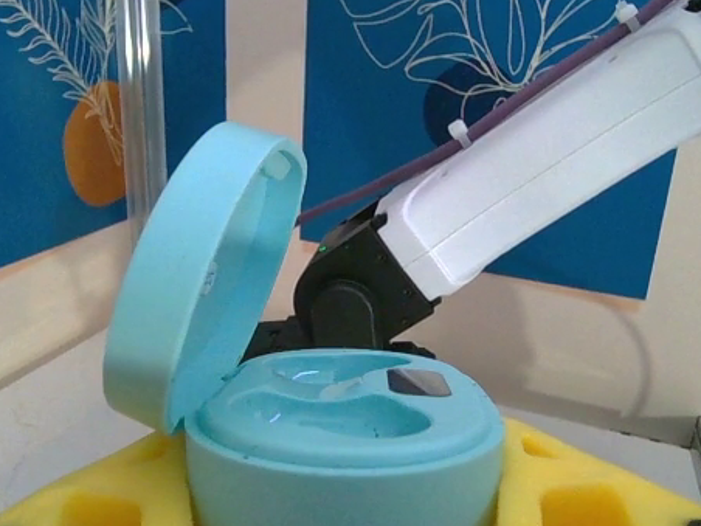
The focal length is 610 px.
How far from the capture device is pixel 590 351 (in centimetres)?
71.3

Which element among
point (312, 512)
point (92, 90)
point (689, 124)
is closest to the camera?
point (312, 512)

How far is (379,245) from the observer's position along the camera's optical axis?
30.5 centimetres

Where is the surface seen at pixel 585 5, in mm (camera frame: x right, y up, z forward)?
(238, 260, 605)

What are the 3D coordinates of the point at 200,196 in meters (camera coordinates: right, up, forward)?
(-0.019, 0.008, 0.077)

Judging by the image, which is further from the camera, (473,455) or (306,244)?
(306,244)

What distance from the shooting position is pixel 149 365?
7.4 cm

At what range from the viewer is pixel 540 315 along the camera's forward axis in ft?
2.364

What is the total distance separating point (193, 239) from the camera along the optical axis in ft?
0.244

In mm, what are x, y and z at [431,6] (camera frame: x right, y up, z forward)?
(90, 282, 658)

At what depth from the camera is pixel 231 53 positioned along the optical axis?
758 millimetres

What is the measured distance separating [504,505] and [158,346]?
4.6cm

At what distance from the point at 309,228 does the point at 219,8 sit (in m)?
0.300

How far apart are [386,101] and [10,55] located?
1.356 ft

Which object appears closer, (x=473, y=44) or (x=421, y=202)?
(x=421, y=202)

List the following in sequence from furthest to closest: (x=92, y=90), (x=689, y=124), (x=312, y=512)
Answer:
(x=92, y=90) → (x=689, y=124) → (x=312, y=512)

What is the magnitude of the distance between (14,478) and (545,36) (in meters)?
0.664

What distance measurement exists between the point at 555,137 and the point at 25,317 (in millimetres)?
653

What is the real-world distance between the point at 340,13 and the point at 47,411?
1.781 ft

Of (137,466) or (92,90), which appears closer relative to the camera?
(137,466)

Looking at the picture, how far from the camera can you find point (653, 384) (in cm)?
69.9

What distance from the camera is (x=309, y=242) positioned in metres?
0.802

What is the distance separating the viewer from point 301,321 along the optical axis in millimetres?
323
